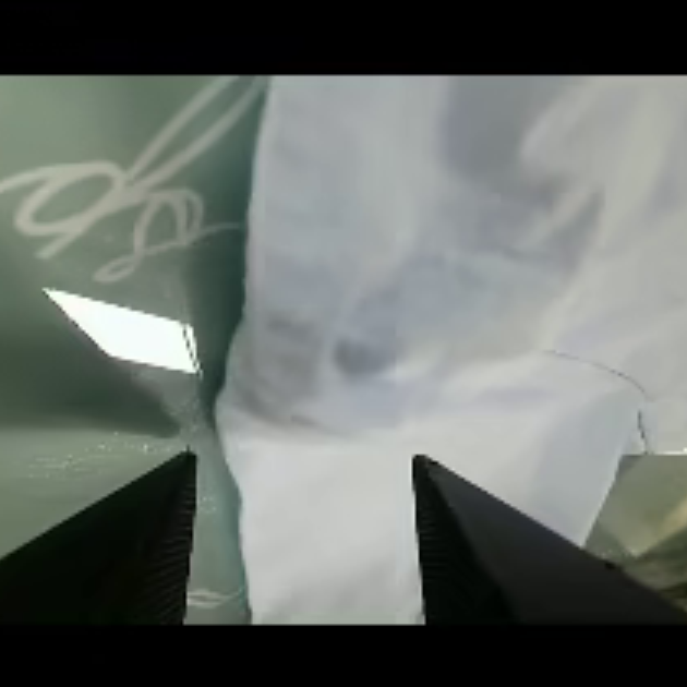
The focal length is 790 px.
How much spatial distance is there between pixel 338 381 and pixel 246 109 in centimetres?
8.6

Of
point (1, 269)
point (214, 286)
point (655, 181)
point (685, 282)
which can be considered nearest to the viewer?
point (1, 269)

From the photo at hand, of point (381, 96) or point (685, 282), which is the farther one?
point (685, 282)

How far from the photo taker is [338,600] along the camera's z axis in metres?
0.300

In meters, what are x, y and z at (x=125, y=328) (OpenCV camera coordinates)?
(-0.042, -0.003, 0.152)

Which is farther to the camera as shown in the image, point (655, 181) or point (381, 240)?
point (655, 181)

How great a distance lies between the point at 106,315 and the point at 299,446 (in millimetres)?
81

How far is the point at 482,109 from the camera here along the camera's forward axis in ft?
0.552

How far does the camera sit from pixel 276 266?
0.164 meters

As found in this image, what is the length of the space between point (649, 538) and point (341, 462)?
0.373 meters

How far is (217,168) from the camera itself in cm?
14.1

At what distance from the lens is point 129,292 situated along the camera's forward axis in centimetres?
14.7

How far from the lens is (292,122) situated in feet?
0.470

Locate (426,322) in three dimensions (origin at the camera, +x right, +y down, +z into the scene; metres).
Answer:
(0.022, -0.006, 0.207)

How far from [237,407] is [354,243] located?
0.049 metres

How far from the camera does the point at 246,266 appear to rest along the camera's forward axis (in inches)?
6.28

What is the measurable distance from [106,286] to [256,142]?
0.124ft

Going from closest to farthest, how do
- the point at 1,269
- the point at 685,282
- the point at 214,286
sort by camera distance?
the point at 1,269, the point at 214,286, the point at 685,282

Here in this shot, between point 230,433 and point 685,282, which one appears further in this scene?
point 685,282

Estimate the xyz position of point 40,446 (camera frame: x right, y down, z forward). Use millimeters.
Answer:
(-63, 21, 160)

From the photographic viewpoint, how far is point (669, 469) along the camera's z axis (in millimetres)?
435

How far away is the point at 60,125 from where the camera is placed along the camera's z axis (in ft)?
0.391
